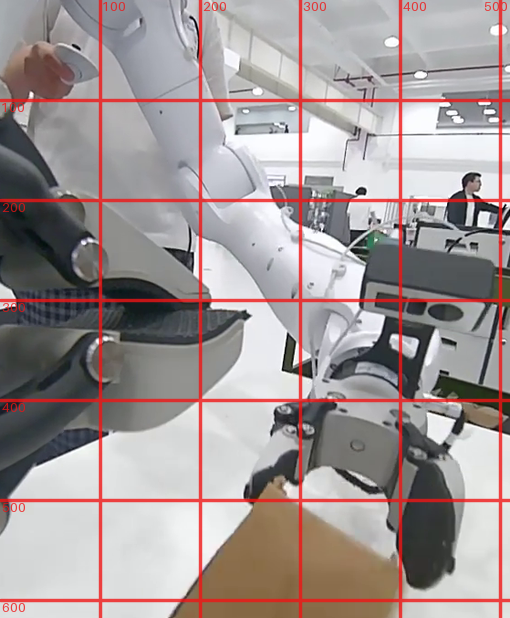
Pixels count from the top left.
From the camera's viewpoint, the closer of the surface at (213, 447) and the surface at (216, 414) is the surface at (213, 447).
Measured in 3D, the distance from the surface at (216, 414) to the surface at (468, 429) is 31.3cm.
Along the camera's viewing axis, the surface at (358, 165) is 608.5cm out.
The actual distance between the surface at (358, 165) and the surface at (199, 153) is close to 598.6cm.
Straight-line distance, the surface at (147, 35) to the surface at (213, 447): 46.4cm.
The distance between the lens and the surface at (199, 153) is 54.7cm.
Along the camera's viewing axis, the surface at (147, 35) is 48.3cm out.
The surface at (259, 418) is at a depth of 53.8cm.
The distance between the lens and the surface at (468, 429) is 55.0cm.
